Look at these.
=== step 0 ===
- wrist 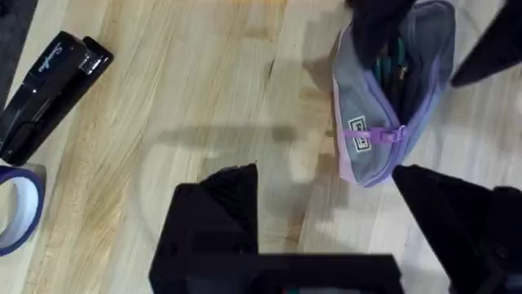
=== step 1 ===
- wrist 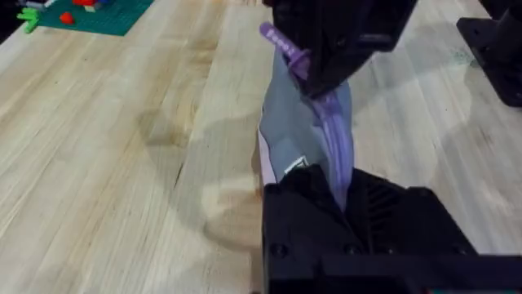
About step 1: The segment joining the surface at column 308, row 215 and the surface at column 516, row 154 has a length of 13.2 inches.
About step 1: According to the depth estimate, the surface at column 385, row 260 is 3.4 inches from the camera.
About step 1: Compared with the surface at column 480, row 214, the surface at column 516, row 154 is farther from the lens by 1.8 inches.
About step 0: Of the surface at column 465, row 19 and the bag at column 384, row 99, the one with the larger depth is the surface at column 465, row 19.
